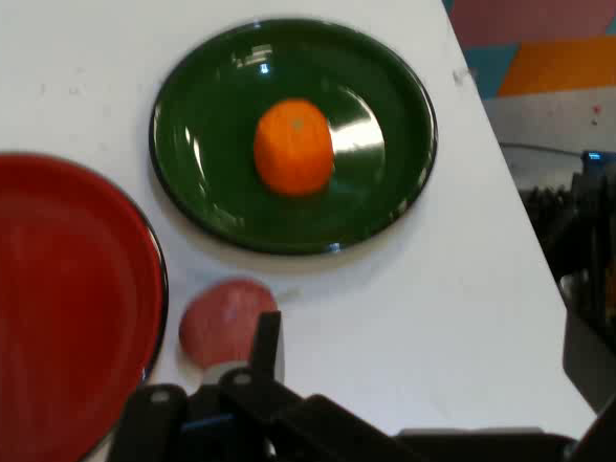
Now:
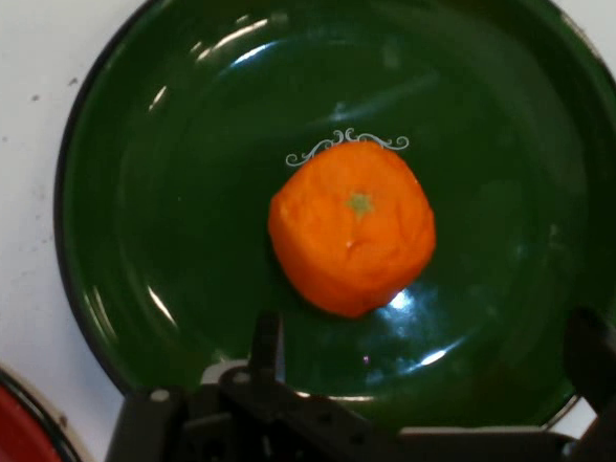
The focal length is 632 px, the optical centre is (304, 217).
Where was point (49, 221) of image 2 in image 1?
[140, 142]
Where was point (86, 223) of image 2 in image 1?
[163, 134]
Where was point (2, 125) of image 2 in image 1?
[120, 98]
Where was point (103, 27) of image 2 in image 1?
[178, 59]
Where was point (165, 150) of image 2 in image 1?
[204, 112]
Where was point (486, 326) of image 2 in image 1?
[359, 202]
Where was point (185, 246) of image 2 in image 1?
[209, 156]
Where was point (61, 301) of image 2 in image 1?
[142, 177]
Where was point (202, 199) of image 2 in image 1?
[220, 137]
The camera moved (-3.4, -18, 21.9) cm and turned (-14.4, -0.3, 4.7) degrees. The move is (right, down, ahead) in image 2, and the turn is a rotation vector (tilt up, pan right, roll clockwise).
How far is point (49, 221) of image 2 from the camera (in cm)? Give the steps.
Match in image 1: (140, 142)
Lens distortion: small
Without the rotation = (140, 142) rotated by (14.4, 0.3, -4.7) degrees = (121, -12)
Shift in y = -12 - 221 = -233 px
Pixels from centre = -12 - 217 = -229 px
Depth = (focal length · move down - pixels from centre · move ahead) / shift = (632 · (-18) - (-229) · 21.9) / (-233) = (-11376 - (-5015.1)) / (-233) = -6360.9 / (-233) = 27.3 cm
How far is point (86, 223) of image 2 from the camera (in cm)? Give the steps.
Match in image 1: (163, 134)
Lens distortion: small
Without the rotation = (163, 134) rotated by (14.4, 0.3, -4.7) degrees = (144, -23)
Shift in y = -23 - 223 = -246 px
Pixels from centre = -23 - 217 = -240 px
Depth = (focal length · move down - pixels from centre · move ahead) / shift = (632 · (-18) - (-240) · 21.9) / (-246) = (-11376 - (-5256)) / (-246) = -6120 / (-246) = 24.9 cm
